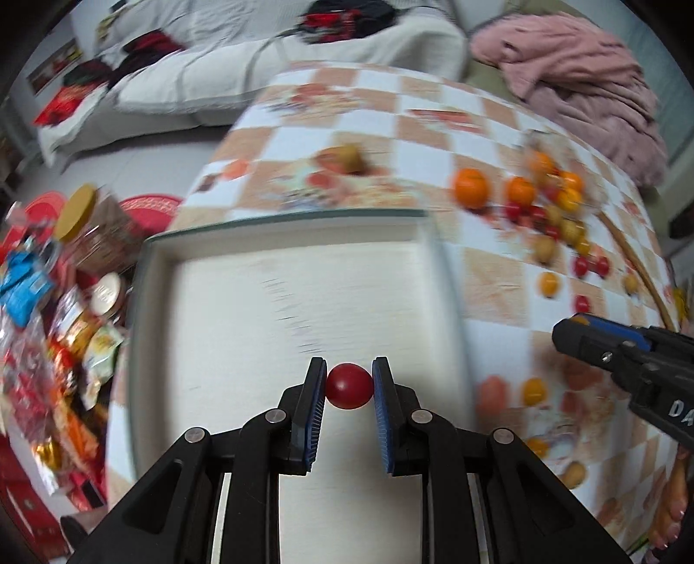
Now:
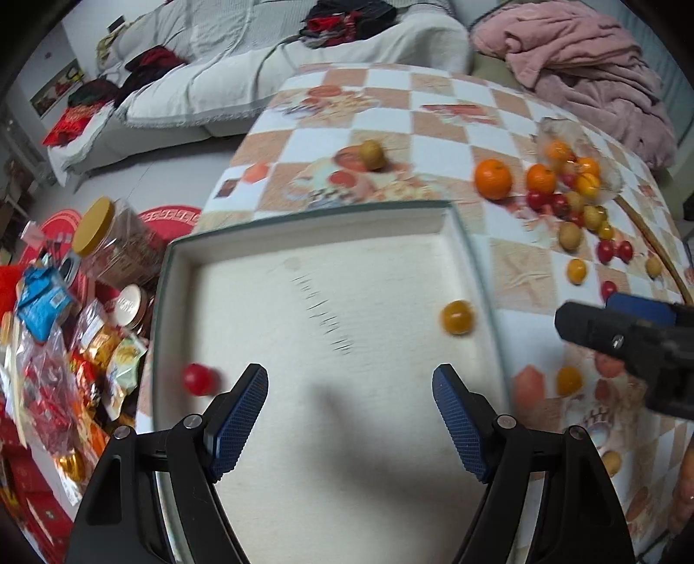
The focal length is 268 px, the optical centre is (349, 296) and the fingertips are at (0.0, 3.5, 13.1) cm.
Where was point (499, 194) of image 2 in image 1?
[476, 203]
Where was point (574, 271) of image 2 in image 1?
[547, 284]
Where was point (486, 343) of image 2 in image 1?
[452, 351]
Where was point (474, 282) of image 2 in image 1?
[444, 291]
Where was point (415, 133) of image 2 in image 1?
[398, 137]
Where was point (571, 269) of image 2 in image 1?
[544, 282]
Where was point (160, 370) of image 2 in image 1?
[136, 363]
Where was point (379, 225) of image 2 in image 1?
[353, 231]
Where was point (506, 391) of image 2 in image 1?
[471, 399]
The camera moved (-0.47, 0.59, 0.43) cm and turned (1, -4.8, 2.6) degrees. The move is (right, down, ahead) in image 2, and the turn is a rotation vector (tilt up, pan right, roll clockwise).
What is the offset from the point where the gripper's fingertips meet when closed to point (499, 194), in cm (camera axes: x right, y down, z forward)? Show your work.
Match in image 1: (476, 203)
Lens distortion: too large to triangulate
Depth by eye ~ 19.6 cm
Right of the camera ~ 13.2 cm
Down from the camera ~ -9.0 cm
From the fingertips = (right, down, depth) - fingertips = (13.2, -9.0, 19.6) - (0.0, 3.5, 13.1) = (13.2, -12.5, 6.5) cm
Between the fingers? no
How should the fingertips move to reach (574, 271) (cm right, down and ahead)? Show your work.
Match in image 1: (547, 284)
Lens distortion: too large to triangulate
Depth by eye ~ 16.9 cm
Right of the camera ~ 19.3 cm
Down from the camera ~ -2.1 cm
From the fingertips = (right, down, depth) - fingertips = (19.3, -2.1, 16.9) - (0.0, 3.5, 13.1) = (19.3, -5.6, 3.8) cm
Between the fingers? no
